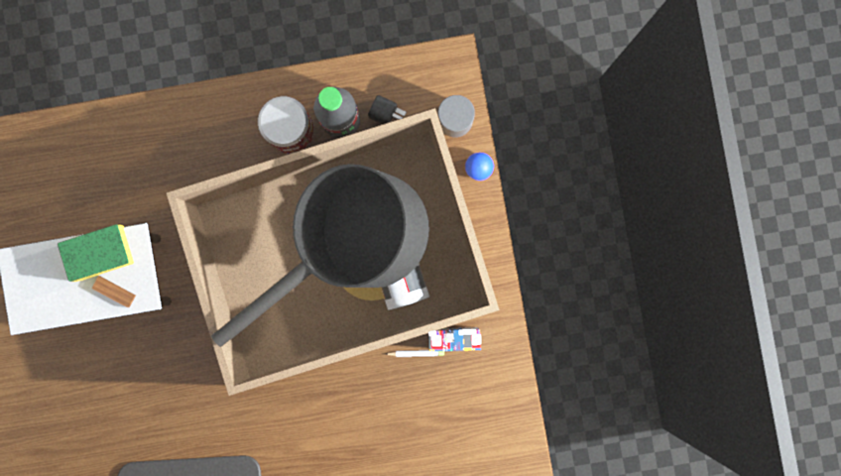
d(the cylinder at column 456, row 115, pixel column 148, row 297) (m) ... 0.5
the pot at column 348, row 237 z distance from camera (m) ... 1.8
measured depth of pixel column 452, row 410 (m) ... 1.9
the cylinder at column 456, row 115 depth (m) ... 1.9
depth at the block at column 114, row 292 (m) ... 1.8
pixel column 439, row 274 vs pixel column 556, row 11 nearer camera ... pixel column 439, row 274
camera depth of the box at column 454, row 339 (m) ... 1.9
